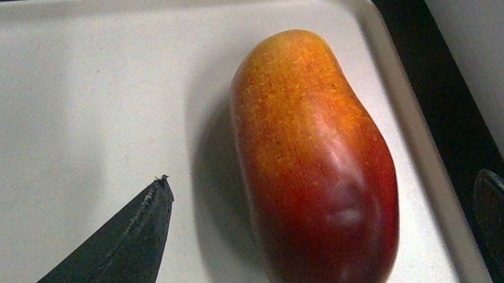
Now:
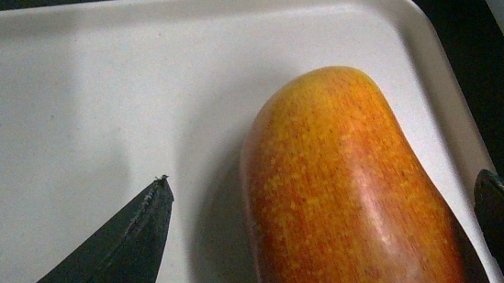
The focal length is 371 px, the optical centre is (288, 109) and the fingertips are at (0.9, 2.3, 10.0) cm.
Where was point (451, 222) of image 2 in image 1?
[366, 119]
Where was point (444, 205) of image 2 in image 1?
[363, 110]
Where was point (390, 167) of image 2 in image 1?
[324, 80]
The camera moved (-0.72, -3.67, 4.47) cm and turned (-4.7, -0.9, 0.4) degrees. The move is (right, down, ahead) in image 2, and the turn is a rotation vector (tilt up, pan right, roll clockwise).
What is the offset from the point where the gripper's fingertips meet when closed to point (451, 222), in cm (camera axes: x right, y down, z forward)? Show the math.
Match in image 1: (366, 119)
Lens distortion: small
Corrected for the turn = (366, 119) rotated by (4.7, 0.9, -0.4) degrees = (372, 88)
Parallax in y = 88 − 222 = -134 px
Pixels from centre = 88 − 109 = -21 px
Depth = (focal length × move down − pixels from centre × move ahead) ÷ parallax = (371 × (-3.67) − (-21) × 4.47) ÷ (-134) = (-1361.57 − (-93.87)) ÷ (-134) = -1267.7 ÷ (-134) = 9.5 cm
Right of the camera = (x − centre x) × depth ÷ focal length = (451 − 288) × 9.5 ÷ 371 = 4.2 cm
Down from the camera = (y − centre y) × depth ÷ focal length = (222 − 109) × 9.5 ÷ 371 = 2.9 cm
From the fingertips = (right, down, depth) − fingertips = (4.2, 2.9, 9.5) − (0.9, 2.3, 10.0) = (3.3, 0.6, -0.5) cm
Between the fingers? maybe
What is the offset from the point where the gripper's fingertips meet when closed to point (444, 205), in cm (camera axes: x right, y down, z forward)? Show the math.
Match in image 1: (363, 110)
Lens distortion: small
Corrected for the turn = (363, 110) rotated by (4.7, 0.9, -0.4) degrees = (369, 79)
Parallax in y = 79 − 205 = -126 px
Pixels from centre = 79 − 109 = -30 px
Depth = (focal length × move down − pixels from centre × move ahead) ÷ parallax = (371 × (-3.67) − (-30) × 4.47) ÷ (-126) = (-1361.57 − (-134.1)) ÷ (-126) = -1227.47 ÷ (-126) = 9.7 cm
Right of the camera = (x − centre x) × depth ÷ focal length = (444 − 288) × 9.7 ÷ 371 = 4.1 cm
Down from the camera = (y − centre y) × depth ÷ focal length = (205 − 109) × 9.7 ÷ 371 = 2.5 cm
From the fingertips = (right, down, depth) − fingertips = (4.1, 2.5, 9.7) − (0.9, 2.3, 10.0) = (3.2, 0.2, -0.3) cm
Between the fingers? maybe
